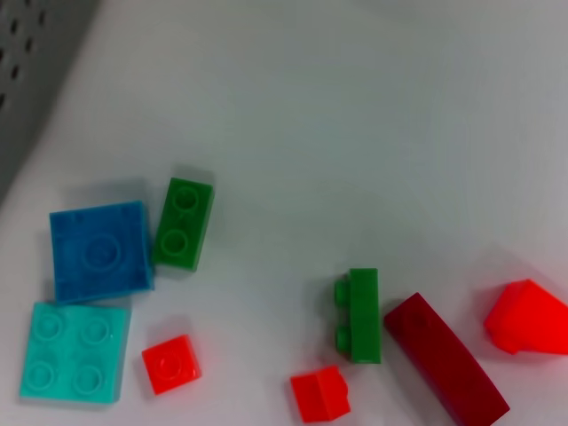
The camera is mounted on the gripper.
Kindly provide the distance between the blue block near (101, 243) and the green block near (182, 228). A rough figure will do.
About 3 cm
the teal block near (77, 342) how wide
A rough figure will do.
About 3 cm
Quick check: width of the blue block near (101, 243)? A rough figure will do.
About 3 cm
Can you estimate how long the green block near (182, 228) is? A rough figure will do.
About 3 cm
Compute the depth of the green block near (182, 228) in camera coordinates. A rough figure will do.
About 19 cm
